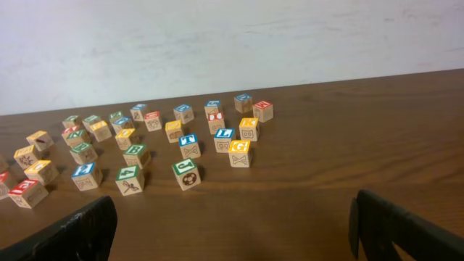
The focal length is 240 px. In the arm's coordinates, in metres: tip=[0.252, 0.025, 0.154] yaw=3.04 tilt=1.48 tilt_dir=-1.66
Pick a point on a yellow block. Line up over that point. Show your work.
Yellow block: pixel (239, 147)
Going straight down, the gripper lands: below the image
Gap right in the image: about -0.006 m
Gap up in the image: about 0.228 m
Image right, in the arm's axes = (cos(yaw), sin(yaw)) = (cos(3.04), sin(3.04)) = (-0.995, 0.101)
Image up, in the arm's axes = (-sin(yaw), cos(yaw)) = (-0.101, -0.995)
Move = gap right * image right + gap up * image up = -0.006 * (-0.995, 0.101) + 0.228 * (-0.101, -0.995) = (-0.017, -0.227) m
New position = tip + move = (0.252, 0.025) + (-0.017, -0.227) = (0.235, -0.202) m
Length of the move = sqrt((-0.017)^2 + (-0.227)^2) = 0.228 m
Lined up before the move (within 0.02 m)? 0.228 >= 0.02, so no
